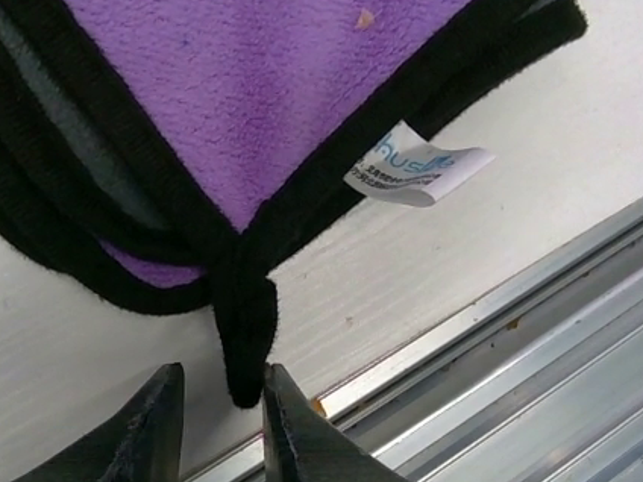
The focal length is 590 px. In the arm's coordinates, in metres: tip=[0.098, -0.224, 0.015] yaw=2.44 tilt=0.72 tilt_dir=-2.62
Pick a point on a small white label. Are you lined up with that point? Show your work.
Small white label: pixel (407, 172)
Going straight down, the gripper lands at: (224, 373)
Offset right in the picture ≈ 0.040 m
Offset up in the picture ≈ 0.049 m
Picture right, in the arm's axes = (cos(yaw), sin(yaw)) = (cos(2.44), sin(2.44)) = (-0.764, 0.645)
Picture up, in the arm's axes = (-sin(yaw), cos(yaw)) = (-0.645, -0.764)
Move = offset right * picture right + offset up * picture up = 0.040 * (-0.764, 0.645) + 0.049 * (-0.645, -0.764) = (-0.062, -0.012) m
Target = tip + move = (0.098, -0.224) + (-0.062, -0.012) = (0.036, -0.236) m
Distance to move = sqrt((-0.062)^2 + (-0.012)^2) = 0.063 m
Lined up (within 0.02 m)? 0.063 >= 0.02, so no
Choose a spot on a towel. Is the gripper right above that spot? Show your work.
Towel: pixel (150, 90)
Going straight down, the gripper lands at: (224, 373)
Offset right in the picture ≈ -0.018 m
Offset up in the picture ≈ 0.066 m
Picture right, in the arm's axes = (cos(yaw), sin(yaw)) = (cos(2.44), sin(2.44)) = (-0.764, 0.645)
Picture up, in the arm's axes = (-sin(yaw), cos(yaw)) = (-0.645, -0.764)
Move = offset right * picture right + offset up * picture up = -0.018 * (-0.764, 0.645) + 0.066 * (-0.645, -0.764) = (-0.029, -0.062) m
Target = tip + move = (0.098, -0.224) + (-0.029, -0.062) = (0.069, -0.286) m
Distance to move = sqrt((-0.029)^2 + (-0.062)^2) = 0.068 m
Lined up (within 0.02 m)? 0.068 >= 0.02, so no
